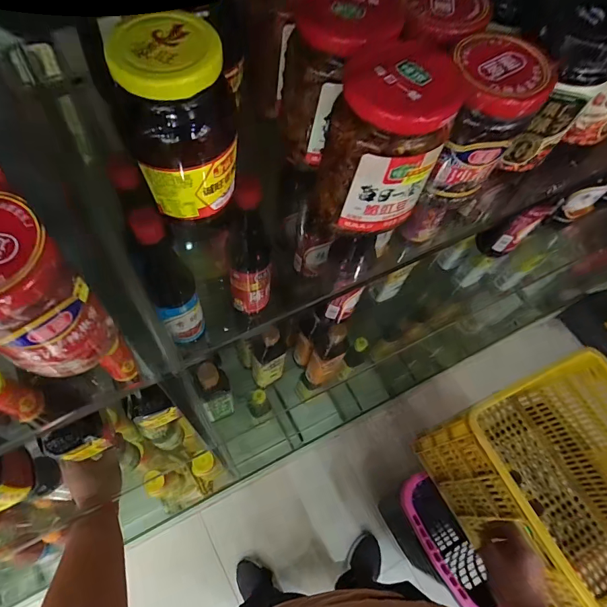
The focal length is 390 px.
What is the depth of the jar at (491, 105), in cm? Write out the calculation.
Edges: (490, 31), (457, 201)
Physical span ≈ 11.8 cm
Span in pixels = √((490 - 457)² + (201 - 31)²) = 173 px
Depth = focal length · physical span / span in pixels = 390 · 11.8 / 173 = 26.6 cm
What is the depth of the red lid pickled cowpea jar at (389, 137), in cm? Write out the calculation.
Edges: (417, 40), (357, 234)
Physical span ≈ 12.8 cm
Span in pixels = √((417 - 357)² + (234 - 40)²) = 203 px
Depth = focal length · physical span / span in pixels = 390 · 12.8 / 203 = 24.6 cm
